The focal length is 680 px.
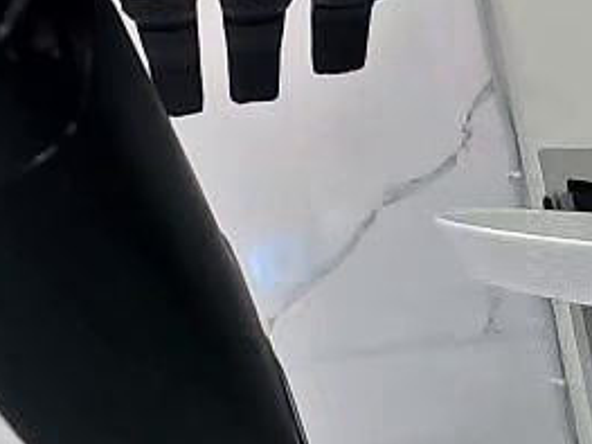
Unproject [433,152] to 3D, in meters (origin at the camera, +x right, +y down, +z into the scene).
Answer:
(0.129, -0.070, 0.695)

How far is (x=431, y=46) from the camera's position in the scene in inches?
27.15

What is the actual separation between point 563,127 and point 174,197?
1.685ft

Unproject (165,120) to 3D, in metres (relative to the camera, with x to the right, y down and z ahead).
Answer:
(-0.013, -0.010, 0.068)

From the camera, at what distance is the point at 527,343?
69.3 centimetres

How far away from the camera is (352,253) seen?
0.707 m

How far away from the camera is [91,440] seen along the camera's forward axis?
2.92 inches

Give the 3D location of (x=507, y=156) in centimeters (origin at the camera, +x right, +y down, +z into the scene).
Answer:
(19.4, -6.4, 68.8)

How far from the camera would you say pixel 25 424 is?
0.072m

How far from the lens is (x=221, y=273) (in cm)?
7.5

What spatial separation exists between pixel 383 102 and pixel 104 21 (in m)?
0.654

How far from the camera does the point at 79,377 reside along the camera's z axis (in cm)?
6.9

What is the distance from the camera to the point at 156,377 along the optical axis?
0.239 feet

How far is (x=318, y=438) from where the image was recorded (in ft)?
2.354
